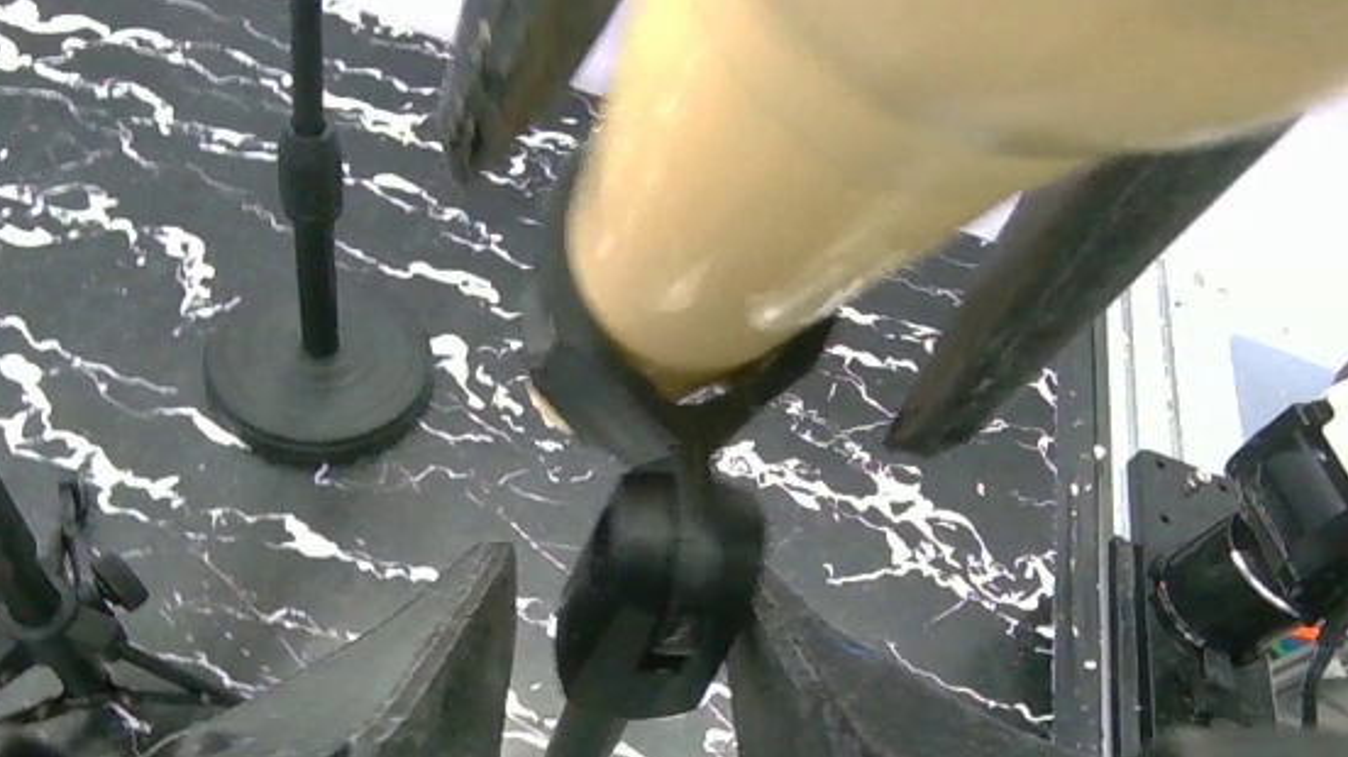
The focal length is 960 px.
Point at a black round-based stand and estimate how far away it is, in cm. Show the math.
Pixel: (308, 409)
Edge pixels: (209, 395), (432, 369)
Size in pixels = √((432 - 209)² + (395 - 369)²) = 225 px
Actual size ≈ 10.4 cm
Distance from the camera = focal length × actual size / size in pixels = 960 × 10.4 / 225 = 44.4 cm
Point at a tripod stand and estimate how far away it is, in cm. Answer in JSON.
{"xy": [57, 626], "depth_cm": 29.8}
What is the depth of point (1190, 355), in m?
0.640
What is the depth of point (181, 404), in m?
0.453
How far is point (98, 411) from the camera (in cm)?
44.2
